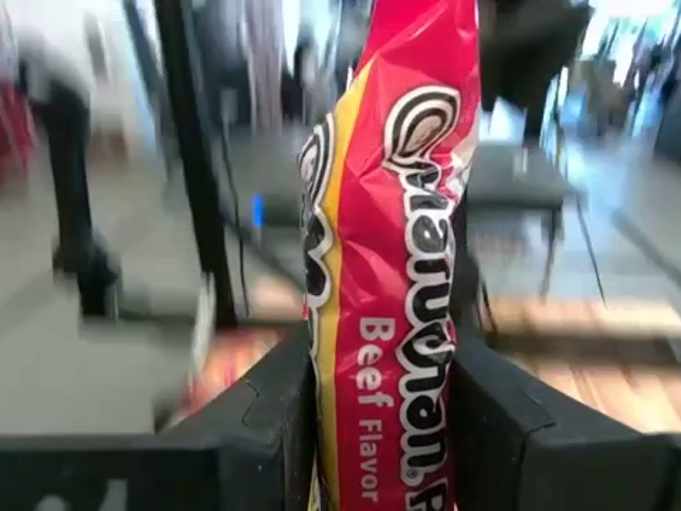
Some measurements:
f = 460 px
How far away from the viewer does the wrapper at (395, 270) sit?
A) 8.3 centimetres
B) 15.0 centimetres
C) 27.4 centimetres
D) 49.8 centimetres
A
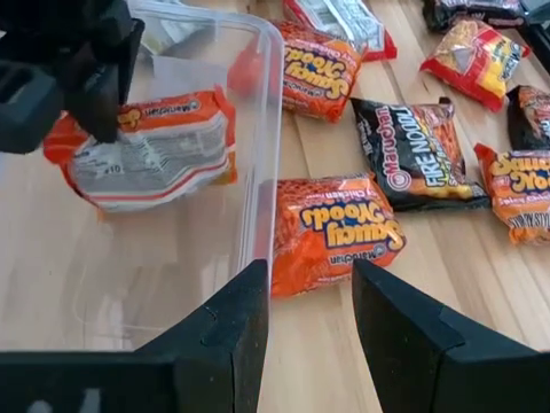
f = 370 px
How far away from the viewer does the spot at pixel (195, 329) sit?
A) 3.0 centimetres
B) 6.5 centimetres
B
